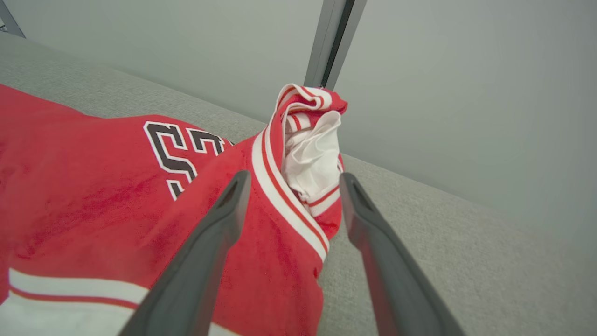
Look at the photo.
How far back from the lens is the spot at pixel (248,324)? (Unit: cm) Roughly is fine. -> 13 centimeters.
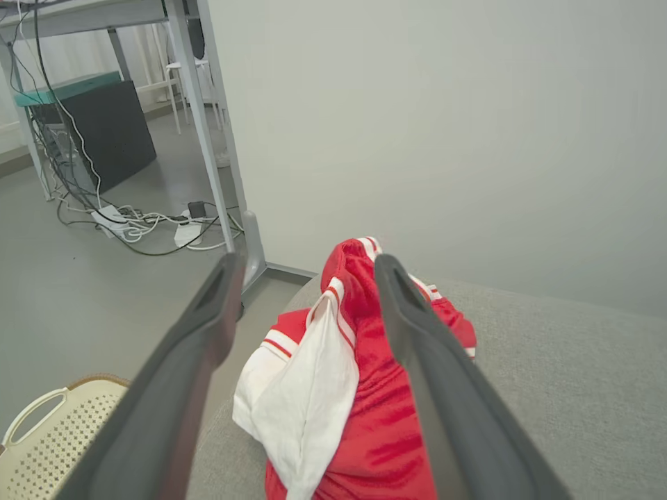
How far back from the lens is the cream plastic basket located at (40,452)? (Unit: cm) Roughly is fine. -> 55 centimeters.
